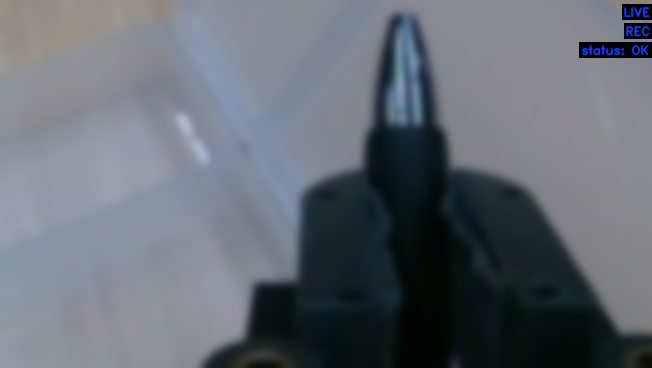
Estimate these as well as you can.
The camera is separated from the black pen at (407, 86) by 107 mm.
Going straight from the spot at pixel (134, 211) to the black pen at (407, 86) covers 86 mm.
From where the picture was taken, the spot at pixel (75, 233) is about 166 mm away.
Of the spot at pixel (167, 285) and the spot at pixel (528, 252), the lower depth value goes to the spot at pixel (528, 252).
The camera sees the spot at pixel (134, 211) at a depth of 173 mm.
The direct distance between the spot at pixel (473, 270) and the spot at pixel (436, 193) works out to 19 mm.
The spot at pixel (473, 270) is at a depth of 86 mm.
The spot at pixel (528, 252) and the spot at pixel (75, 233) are 110 mm apart.
